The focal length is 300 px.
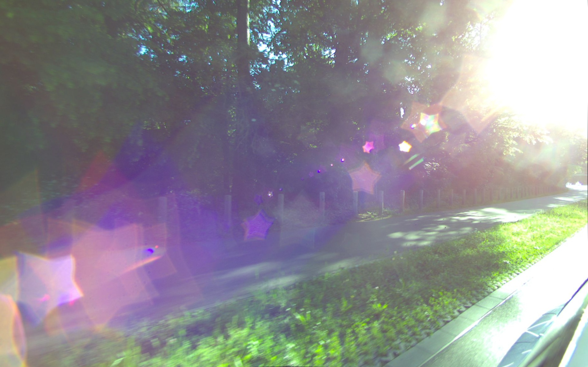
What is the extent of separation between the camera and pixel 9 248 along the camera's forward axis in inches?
195

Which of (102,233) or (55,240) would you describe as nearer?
(55,240)

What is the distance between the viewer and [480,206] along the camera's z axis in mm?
15932

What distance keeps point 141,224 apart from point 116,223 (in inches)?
21.6

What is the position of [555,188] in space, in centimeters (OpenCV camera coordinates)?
(3273, 100, 3742)

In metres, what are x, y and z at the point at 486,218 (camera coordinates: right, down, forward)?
(7.41, 1.39, 11.47)

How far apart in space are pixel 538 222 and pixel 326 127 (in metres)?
8.26

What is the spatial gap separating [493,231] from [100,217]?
31.8ft

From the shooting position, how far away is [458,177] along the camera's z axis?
23.9 meters

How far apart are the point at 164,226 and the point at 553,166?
148ft

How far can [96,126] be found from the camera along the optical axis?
5.43 metres

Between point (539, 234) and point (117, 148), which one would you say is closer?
point (117, 148)

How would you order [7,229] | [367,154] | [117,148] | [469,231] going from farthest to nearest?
[367,154] → [469,231] → [117,148] → [7,229]

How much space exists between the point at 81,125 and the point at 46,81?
1.09 meters

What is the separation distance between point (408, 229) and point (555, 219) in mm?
7085

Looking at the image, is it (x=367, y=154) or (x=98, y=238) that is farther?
(x=367, y=154)

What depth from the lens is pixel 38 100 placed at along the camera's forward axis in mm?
4929

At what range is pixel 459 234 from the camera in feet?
26.8

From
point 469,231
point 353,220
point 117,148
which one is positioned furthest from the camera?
point 353,220

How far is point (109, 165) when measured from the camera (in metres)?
11.5

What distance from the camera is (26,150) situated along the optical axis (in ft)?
18.6

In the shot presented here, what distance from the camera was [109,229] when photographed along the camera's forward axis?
6.71 metres

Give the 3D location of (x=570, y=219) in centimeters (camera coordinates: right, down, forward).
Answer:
(1060, 144, 1149)
